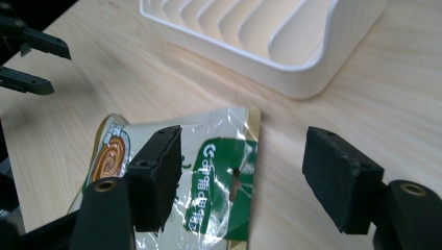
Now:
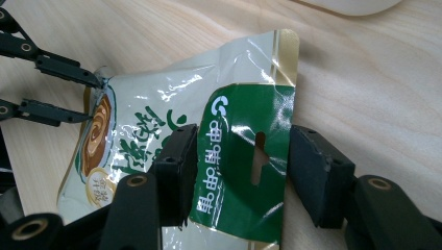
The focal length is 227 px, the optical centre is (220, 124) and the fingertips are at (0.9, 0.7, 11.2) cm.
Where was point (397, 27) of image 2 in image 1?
[318, 107]
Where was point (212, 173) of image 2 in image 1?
[202, 196]
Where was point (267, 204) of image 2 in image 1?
[239, 216]
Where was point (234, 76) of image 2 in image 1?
[219, 132]
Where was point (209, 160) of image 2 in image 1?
[200, 187]
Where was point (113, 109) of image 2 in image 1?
[127, 149]
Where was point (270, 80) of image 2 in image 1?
[242, 137]
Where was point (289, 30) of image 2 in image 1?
[254, 107]
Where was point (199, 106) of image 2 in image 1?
[194, 150]
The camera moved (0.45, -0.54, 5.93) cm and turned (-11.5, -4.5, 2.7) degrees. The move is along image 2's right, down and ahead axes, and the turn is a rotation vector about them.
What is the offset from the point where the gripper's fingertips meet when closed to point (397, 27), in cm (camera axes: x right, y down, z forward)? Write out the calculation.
Same point in image 1: (318, 107)
Lens distortion: small
Corrected for the turn = (318, 107) rotated by (11.5, 4.5, -2.7) degrees = (342, 53)
Shift in x = 342 - 397 = -55 px
Pixels from centre = 342 - 220 = 122 px
Depth = (focal length · move right - pixels from centre · move ahead) / shift = (227 · 0.45 - 122 · 5.93) / (-55) = (102.15 - 723.46) / (-55) = -621.31 / (-55) = 11.3 cm
Right of the camera = (x - centre x) · depth / focal length = (397 - 220) · 11.3 / 227 = 8.8 cm
Down from the camera = (y - centre y) · depth / focal length = (27 - 124) · 11.3 / 227 = -4.8 cm
From the fingertips = (right, down, depth) - fingertips = (8.8, -4.8, 11.3) - (0.9, 0.7, 11.2) = (7.9, -5.5, 0.1) cm
Between the fingers? no
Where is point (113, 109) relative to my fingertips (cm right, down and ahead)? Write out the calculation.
Same point in image 1: (127, 149)
Lens distortion: small
Corrected for the turn = (127, 149) rotated by (11.5, 4.5, -2.7) degrees = (148, 107)
Shift in x = 148 - 113 = 35 px
Pixels from centre = 148 - 220 = -72 px
Depth = (focal length · move right - pixels from centre · move ahead) / shift = (227 · 0.45 - (-72) · 5.93) / 35 = (102.15 - (-426.96)) / 35 = 529.11 / 35 = 15.1 cm
Right of the camera = (x - centre x) · depth / focal length = (113 - 220) · 15.1 / 227 = -7.1 cm
Down from the camera = (y - centre y) · depth / focal length = (109 - 124) · 15.1 / 227 = -1.0 cm
From the fingertips = (right, down, depth) - fingertips = (-7.1, -1.0, 15.1) - (0.9, 0.7, 11.2) = (-8.0, -1.7, 3.9) cm
Between the fingers? no
